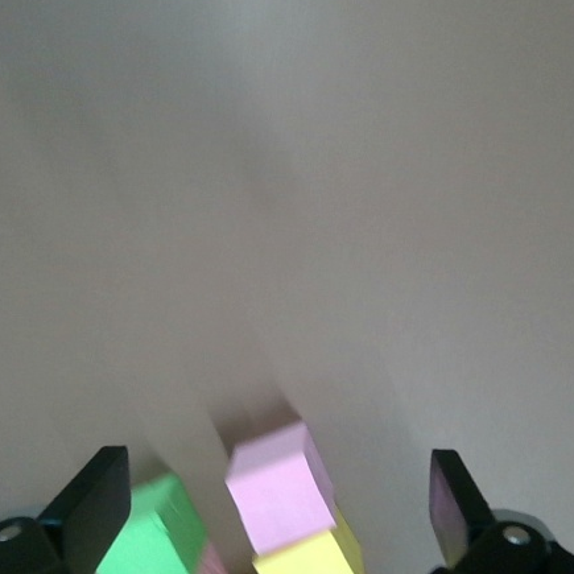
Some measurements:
The sideways correction needed to align the end effector with the pink block near [279, 483] is 1.3 cm left.
In the wrist view, the vertical jog that puts the tool tip in line with the green block near [153, 558] is 15.2 cm down.
Measured left/right from the fingertips, the yellow block near [323, 565] sits 1.9 cm right.
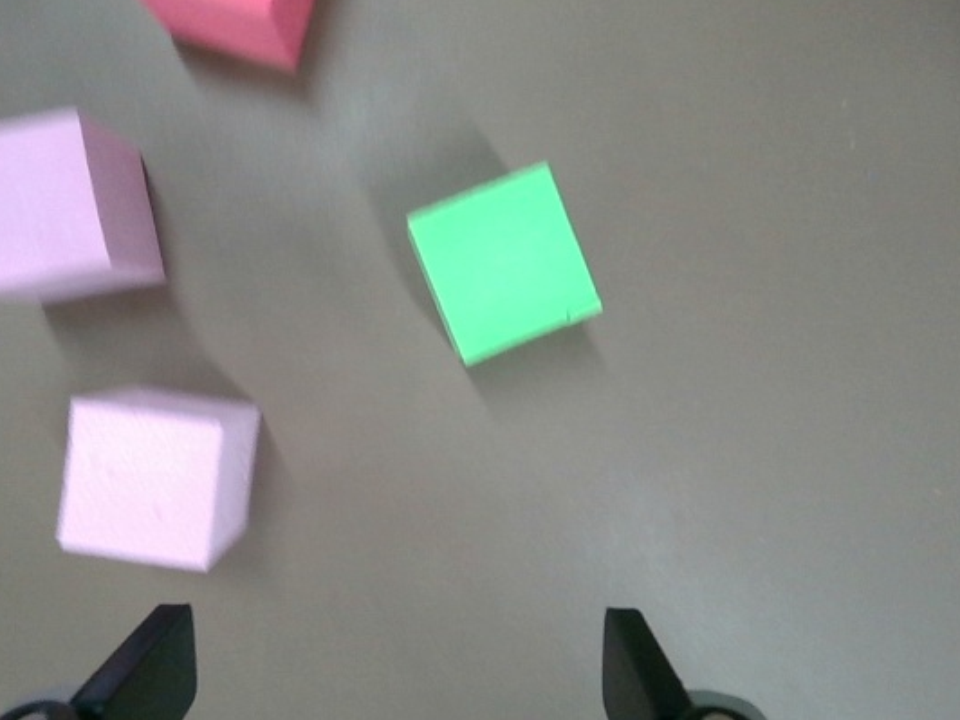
The sideways correction needed to align the end effector with the pink block near [42, 195] is 14.7 cm left.
In the wrist view, the vertical jog that puts the tool tip in line with the green block near [502, 262] is 10.0 cm up.
Measured left/right from the fingertips, the green block near [502, 262] sits 3.4 cm right.
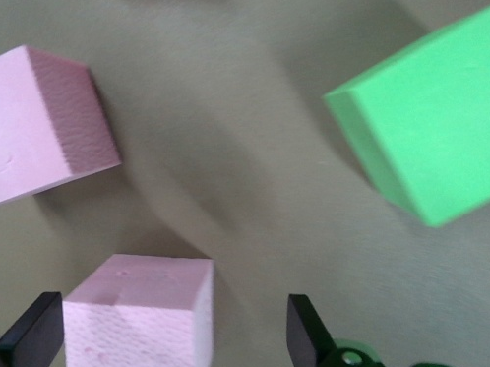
The sideways correction needed to align the end effector with the pink block near [17, 128] is 6.9 cm left.
In the wrist view, the vertical jog that puts the tool tip in line with the pink block near [17, 128] is 8.1 cm up.
Measured left/right from the fingertips, the green block near [424, 118] sits 9.4 cm right.
